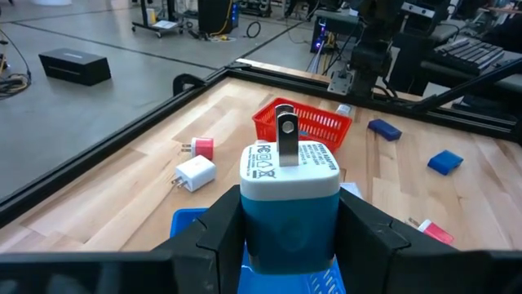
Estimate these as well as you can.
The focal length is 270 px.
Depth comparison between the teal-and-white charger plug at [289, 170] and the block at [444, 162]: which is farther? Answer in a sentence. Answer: Of the two, the teal-and-white charger plug at [289, 170] and the block at [444, 162], the farther is the block.
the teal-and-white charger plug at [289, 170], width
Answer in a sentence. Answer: The real width of the teal-and-white charger plug at [289, 170] is roughly 1.2 inches.
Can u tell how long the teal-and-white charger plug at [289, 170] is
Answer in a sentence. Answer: At full length, the teal-and-white charger plug at [289, 170] measures close to 2.3 inches.
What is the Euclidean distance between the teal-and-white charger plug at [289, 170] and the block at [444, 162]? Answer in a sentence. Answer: A straight line from the teal-and-white charger plug at [289, 170] to the block at [444, 162] would be 19.4 inches long.
